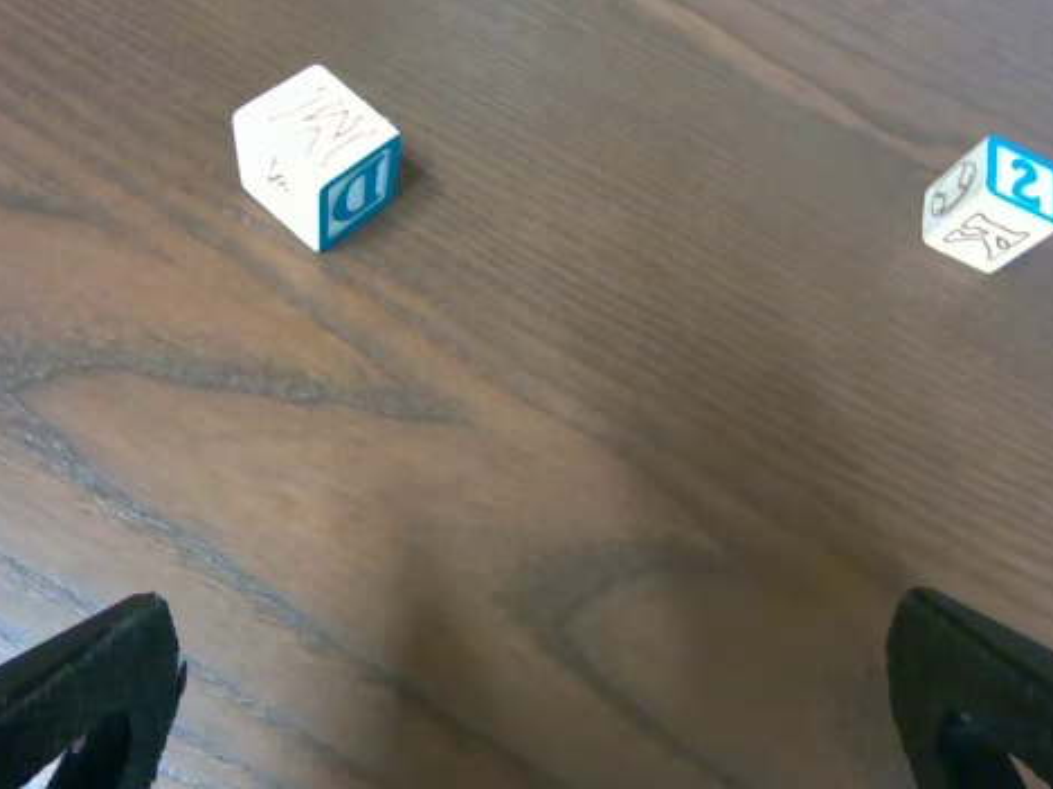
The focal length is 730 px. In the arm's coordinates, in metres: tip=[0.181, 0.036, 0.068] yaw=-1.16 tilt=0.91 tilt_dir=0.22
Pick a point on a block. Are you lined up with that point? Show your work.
Block: pixel (316, 144)
Spot straight below the gripper: (438, 688)
Gap right in the picture ~ -0.042 m
Gap up in the picture ~ 0.119 m
Picture right, in the arm's axes = (cos(yaw), sin(yaw)) = (cos(-1.16), sin(-1.16)) = (0.399, -0.917)
Picture up, in the arm's axes = (-sin(yaw), cos(yaw)) = (0.917, 0.399)
Move = gap right * picture right + gap up * picture up = -0.042 * (0.399, -0.917) + 0.119 * (0.917, 0.399) = (0.092, 0.086) m
New position = tip + move = (0.181, 0.036) + (0.092, 0.086) = (0.273, 0.122) m
Distance to move = sqrt(0.092**2 + 0.086**2) = 0.126 m
Lined up (within 0.02 m)? 0.126 >= 0.02, so no
